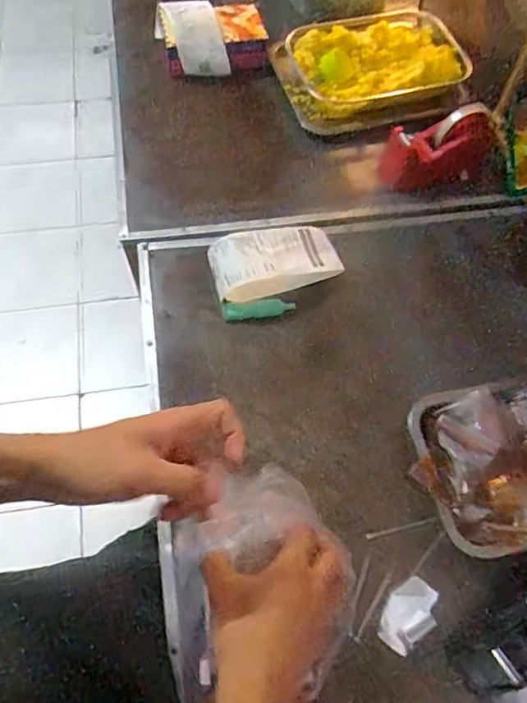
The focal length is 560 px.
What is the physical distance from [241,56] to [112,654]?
92.9cm

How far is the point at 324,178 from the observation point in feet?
3.096

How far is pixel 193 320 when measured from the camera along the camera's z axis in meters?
0.767

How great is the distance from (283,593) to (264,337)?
0.401 metres

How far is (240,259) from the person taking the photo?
773 mm

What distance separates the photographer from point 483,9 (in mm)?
1168

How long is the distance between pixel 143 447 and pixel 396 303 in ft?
1.640

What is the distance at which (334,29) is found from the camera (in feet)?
3.186

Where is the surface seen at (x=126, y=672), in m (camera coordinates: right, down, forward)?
(-0.098, 0.228, 0.399)

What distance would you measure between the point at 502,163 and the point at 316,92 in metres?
0.337

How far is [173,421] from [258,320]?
1.302ft

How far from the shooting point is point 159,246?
817 mm

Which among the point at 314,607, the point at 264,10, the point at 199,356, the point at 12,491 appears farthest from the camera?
the point at 264,10

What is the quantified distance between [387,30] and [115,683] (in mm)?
1076

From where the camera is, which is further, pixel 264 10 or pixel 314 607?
pixel 264 10

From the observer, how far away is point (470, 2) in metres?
1.161

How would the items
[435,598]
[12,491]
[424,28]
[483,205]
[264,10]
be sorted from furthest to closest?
1. [264,10]
2. [424,28]
3. [483,205]
4. [435,598]
5. [12,491]

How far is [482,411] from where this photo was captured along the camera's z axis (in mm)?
693

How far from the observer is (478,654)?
0.600 m

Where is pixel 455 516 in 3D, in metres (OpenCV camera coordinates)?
(0.213, 0.183, 0.619)

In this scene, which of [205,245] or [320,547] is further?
[205,245]

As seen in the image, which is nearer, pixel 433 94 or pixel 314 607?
pixel 314 607

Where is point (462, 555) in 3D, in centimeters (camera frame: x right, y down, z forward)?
(22.6, 23.2, 63.6)
